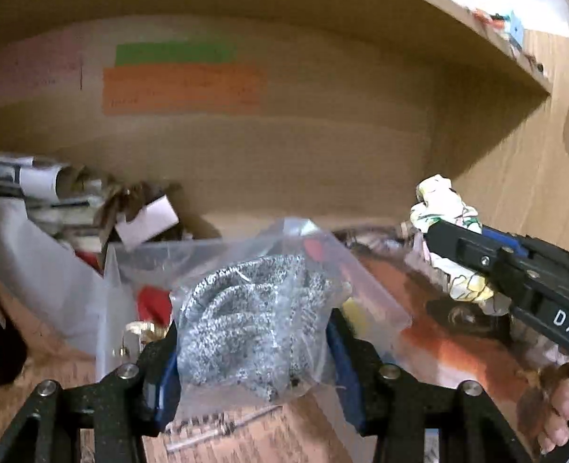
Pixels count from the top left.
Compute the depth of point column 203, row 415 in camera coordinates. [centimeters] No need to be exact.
Roughly 19cm from the viewpoint.

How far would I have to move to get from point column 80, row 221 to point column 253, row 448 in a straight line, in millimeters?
It comes to 254mm.

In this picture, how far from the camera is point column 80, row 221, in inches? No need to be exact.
The depth is 9in.

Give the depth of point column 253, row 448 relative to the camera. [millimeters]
Looks like 180mm.

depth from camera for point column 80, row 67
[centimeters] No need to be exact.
Roughly 24cm.

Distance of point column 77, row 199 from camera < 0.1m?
no

